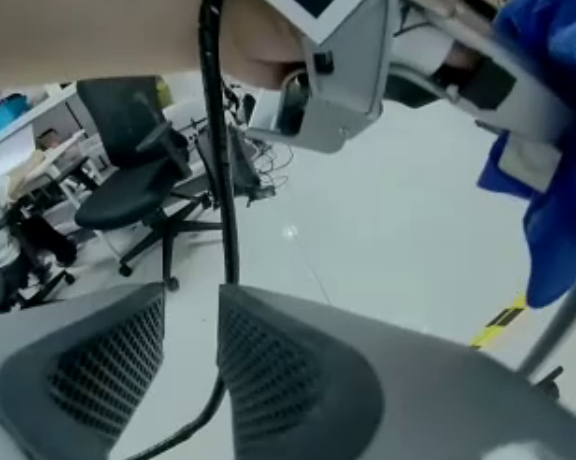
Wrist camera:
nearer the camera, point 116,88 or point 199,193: point 116,88
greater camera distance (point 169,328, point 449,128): point 449,128
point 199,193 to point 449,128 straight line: 141.7 cm
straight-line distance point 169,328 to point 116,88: 113.7 cm
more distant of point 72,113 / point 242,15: point 72,113
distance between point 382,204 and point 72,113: 243.0 cm
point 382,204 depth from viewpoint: 118.3 cm
